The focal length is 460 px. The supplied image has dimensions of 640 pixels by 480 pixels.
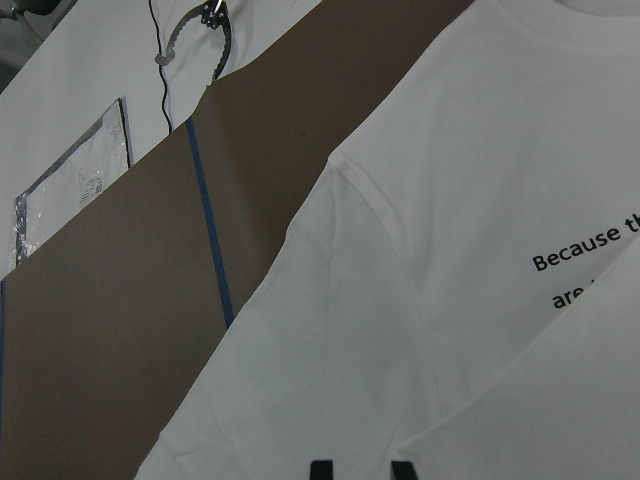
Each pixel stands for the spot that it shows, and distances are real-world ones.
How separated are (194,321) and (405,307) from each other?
20.4 cm

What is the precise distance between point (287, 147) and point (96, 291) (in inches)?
11.12

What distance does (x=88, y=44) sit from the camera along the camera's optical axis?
937 millimetres

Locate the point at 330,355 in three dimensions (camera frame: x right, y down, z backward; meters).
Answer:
(0.006, 0.083, -0.326)

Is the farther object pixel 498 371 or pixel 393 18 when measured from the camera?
pixel 393 18

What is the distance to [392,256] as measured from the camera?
0.32 metres

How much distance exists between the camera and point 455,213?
0.30 meters

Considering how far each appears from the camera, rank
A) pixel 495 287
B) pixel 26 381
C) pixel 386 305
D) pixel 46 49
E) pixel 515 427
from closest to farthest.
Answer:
pixel 515 427 → pixel 495 287 → pixel 386 305 → pixel 26 381 → pixel 46 49

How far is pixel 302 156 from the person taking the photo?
15.36 inches

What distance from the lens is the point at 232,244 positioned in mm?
411

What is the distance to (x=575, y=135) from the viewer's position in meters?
0.27

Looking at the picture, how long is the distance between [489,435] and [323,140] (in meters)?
0.25

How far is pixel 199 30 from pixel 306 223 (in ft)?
1.62

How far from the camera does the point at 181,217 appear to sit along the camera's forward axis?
1.511ft

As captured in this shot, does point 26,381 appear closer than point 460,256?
No

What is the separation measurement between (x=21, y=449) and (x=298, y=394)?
395 millimetres

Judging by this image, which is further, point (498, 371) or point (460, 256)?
point (460, 256)

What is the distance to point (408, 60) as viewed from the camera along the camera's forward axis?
35.3cm

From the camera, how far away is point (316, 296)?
346 mm

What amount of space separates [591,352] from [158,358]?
1.150 ft

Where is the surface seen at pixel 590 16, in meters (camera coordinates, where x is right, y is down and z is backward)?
(0.166, -0.137, -0.283)

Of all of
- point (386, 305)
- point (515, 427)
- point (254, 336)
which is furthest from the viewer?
point (254, 336)

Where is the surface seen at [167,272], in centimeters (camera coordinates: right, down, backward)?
(-15.0, 3.3, -45.1)
